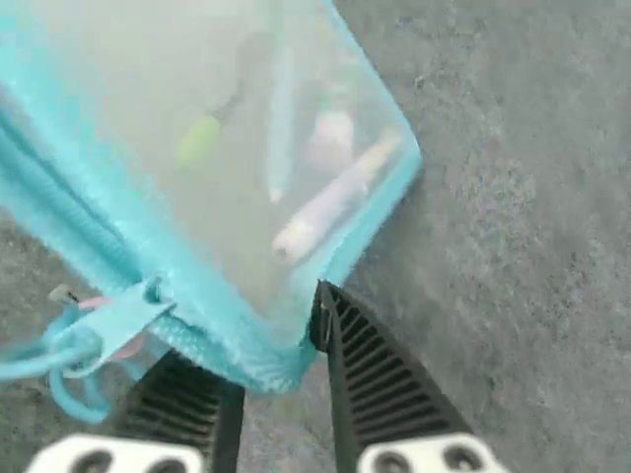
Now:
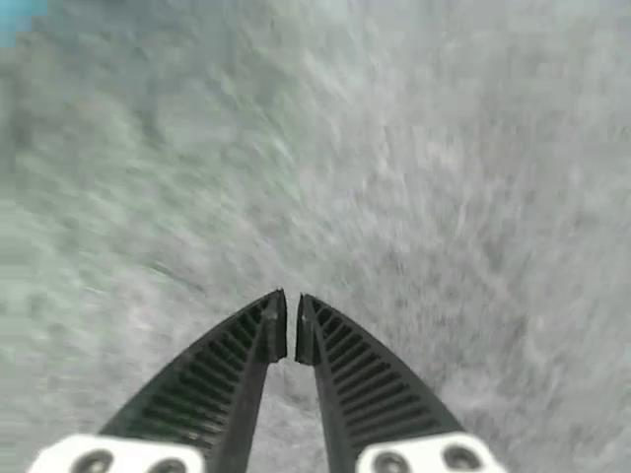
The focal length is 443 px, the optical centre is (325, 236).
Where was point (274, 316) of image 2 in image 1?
on the gripper
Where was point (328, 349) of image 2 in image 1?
on the gripper
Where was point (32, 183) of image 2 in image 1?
hidden
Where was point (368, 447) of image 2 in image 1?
on the gripper
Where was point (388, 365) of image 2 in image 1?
on the gripper
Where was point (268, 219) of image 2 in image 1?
hidden
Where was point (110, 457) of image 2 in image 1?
on the gripper
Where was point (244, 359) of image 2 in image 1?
on the gripper
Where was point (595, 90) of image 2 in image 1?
out of view
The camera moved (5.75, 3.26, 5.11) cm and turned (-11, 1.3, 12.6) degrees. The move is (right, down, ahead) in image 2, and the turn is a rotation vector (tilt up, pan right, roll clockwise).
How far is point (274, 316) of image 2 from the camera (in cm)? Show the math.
In image 1: it moves with the camera, so can't triangulate
Depth by eye ≈ 11.4 cm
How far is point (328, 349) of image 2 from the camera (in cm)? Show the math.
In image 1: it moves with the camera, so can't triangulate
Depth by eye ≈ 10.8 cm
